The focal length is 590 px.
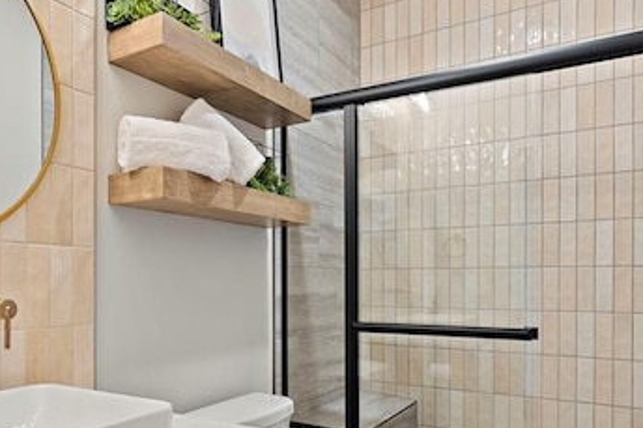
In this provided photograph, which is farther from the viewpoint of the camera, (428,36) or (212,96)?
(428,36)

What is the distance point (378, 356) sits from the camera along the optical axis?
2.15 metres

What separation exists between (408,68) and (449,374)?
1.71m

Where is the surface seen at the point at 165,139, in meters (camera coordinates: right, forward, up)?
(-0.40, 1.46, 0.18)

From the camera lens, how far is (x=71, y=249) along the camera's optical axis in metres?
1.35

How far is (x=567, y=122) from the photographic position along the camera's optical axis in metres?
2.64

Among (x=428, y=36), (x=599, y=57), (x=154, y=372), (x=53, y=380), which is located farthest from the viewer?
(x=428, y=36)

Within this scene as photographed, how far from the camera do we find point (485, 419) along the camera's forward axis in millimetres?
2085

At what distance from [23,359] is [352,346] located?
1244mm

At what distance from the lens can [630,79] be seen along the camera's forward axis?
269cm

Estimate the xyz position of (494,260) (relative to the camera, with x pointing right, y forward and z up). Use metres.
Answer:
(0.57, 2.08, -0.17)

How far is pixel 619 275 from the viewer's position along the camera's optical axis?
2.60m

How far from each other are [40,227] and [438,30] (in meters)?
2.41

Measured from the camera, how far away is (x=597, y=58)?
1878 mm

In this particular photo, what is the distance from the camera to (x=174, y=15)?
164 centimetres

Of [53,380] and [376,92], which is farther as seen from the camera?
[376,92]

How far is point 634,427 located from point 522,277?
999mm

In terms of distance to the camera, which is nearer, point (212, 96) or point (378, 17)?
point (212, 96)

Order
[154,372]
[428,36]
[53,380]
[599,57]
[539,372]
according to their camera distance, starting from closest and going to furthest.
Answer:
[53,380] < [154,372] < [599,57] < [539,372] < [428,36]

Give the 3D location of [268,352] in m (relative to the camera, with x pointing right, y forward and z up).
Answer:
(-0.21, 2.16, -0.53)

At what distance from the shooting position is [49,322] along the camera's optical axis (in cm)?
126

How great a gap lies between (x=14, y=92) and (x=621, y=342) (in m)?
2.47

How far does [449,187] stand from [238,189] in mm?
838
